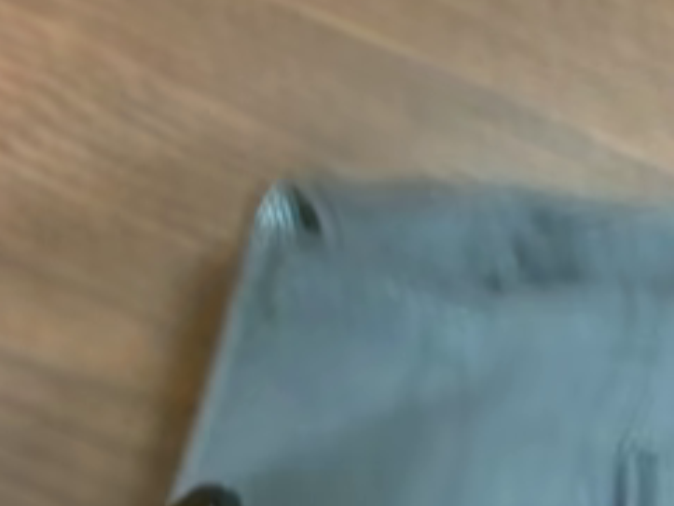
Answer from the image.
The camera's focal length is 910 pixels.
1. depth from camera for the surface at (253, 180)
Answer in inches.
~9.0 in
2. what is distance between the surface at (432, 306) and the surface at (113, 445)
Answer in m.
~0.080 m
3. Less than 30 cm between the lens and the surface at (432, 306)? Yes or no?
yes
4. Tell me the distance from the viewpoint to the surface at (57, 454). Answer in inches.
~8.5 in
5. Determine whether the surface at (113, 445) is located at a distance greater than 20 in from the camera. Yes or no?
no
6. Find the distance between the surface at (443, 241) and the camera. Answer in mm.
~228 mm
